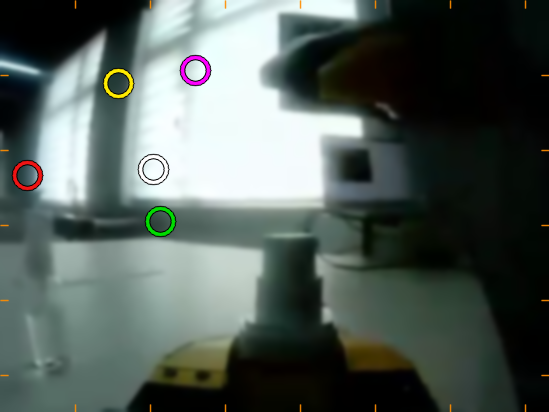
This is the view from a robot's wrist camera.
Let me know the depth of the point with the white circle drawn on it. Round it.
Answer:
around 7 feet
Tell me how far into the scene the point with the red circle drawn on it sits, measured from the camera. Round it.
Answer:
around 11 feet
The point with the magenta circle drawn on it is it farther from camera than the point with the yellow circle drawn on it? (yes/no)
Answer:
no
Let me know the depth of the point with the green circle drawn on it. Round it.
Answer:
around 7 feet
